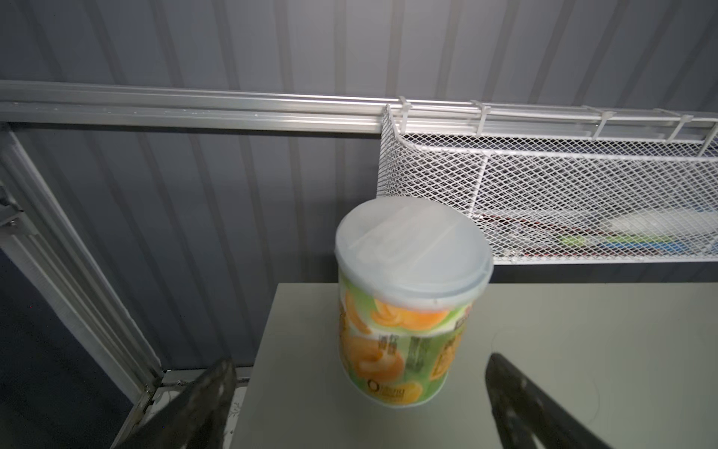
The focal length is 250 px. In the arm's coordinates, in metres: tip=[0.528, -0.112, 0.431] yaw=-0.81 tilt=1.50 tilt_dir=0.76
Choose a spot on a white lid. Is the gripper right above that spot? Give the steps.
White lid: at (412, 251)
Spot straight below the gripper: below the picture
Offset right in the picture ~ 0.024 m
Offset up in the picture ~ 0.035 m
Picture right, in the arm's axes = (cos(yaw), sin(yaw)) = (cos(-0.81), sin(-0.81)) = (0.689, -0.724)
Picture up, in the arm's axes = (-sin(yaw), cos(yaw)) = (0.724, 0.689)
Move = offset right * picture right + offset up * picture up = 0.024 * (0.689, -0.724) + 0.035 * (0.724, 0.689) = (0.042, 0.007) m
New position = tip + move = (0.528, -0.112) + (0.042, 0.007) = (0.570, -0.105) m
Length of the move = sqrt(0.042**2 + 0.007**2) = 0.043 m
Lined up (within 0.02 m)? 0.043 >= 0.02, so no
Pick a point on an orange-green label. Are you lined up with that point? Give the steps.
Orange-green label: at (400, 345)
Spot straight below the gripper: below the picture
Offset right in the picture ~ 0.019 m
Offset up in the picture ~ 0.017 m
Picture right, in the arm's axes = (cos(yaw), sin(yaw)) = (cos(-0.81), sin(-0.81)) = (0.689, -0.724)
Picture up, in the arm's axes = (-sin(yaw), cos(yaw)) = (0.724, 0.689)
Move = offset right * picture right + offset up * picture up = 0.019 * (0.689, -0.724) + 0.017 * (0.724, 0.689) = (0.025, -0.002) m
New position = tip + move = (0.528, -0.112) + (0.025, -0.002) = (0.553, -0.114) m
Length of the move = sqrt(0.025**2 + (-0.002)**2) = 0.025 m
Lined up (within 0.02 m)? 0.025 >= 0.02, so no
